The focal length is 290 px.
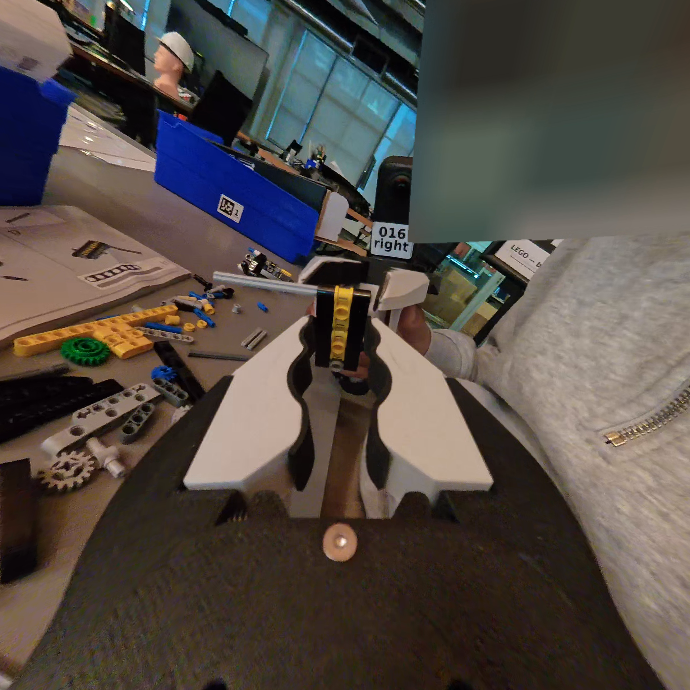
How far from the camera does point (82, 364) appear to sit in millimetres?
167

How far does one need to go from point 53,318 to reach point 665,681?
1.057ft

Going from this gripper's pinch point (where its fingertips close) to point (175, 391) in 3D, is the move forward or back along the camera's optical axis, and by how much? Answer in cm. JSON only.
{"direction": "forward", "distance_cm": 2.7}

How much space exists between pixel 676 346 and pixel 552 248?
667 mm

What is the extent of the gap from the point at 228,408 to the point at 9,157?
1.020 ft

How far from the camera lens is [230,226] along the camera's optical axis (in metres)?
0.51

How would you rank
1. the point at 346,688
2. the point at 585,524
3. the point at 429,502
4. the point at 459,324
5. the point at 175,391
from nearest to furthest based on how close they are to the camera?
the point at 346,688 < the point at 429,502 < the point at 585,524 < the point at 175,391 < the point at 459,324

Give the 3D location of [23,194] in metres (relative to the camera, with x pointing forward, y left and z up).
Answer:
(0.248, 0.275, 0.129)

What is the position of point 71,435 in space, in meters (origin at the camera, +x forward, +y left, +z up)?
(0.132, 0.125, -0.041)

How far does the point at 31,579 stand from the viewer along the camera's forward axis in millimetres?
100

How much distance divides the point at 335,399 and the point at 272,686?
0.24m

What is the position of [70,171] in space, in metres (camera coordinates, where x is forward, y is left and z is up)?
(0.356, 0.337, 0.212)

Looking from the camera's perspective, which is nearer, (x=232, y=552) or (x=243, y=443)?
(x=232, y=552)

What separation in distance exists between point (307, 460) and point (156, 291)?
0.857ft

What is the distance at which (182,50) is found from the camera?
215.3 cm

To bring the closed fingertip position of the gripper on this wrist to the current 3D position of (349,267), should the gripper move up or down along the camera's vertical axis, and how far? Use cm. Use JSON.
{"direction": "up", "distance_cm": 3.9}

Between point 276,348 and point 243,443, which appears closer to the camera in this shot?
point 243,443

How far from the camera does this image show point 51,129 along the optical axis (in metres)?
0.23

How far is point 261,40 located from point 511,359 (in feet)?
22.89

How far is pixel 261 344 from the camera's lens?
0.28 m

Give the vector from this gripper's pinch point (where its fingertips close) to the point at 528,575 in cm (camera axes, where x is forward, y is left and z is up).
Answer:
(-10.6, -2.9, -5.1)

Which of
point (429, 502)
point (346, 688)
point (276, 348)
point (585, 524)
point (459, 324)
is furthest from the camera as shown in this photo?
point (459, 324)

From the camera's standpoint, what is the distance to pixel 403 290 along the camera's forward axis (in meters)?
0.15

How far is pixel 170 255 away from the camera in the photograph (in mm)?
324

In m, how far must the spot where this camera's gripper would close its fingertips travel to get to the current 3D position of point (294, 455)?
0.09

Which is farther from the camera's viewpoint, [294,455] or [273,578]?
[294,455]

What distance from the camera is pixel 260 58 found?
4.42 meters
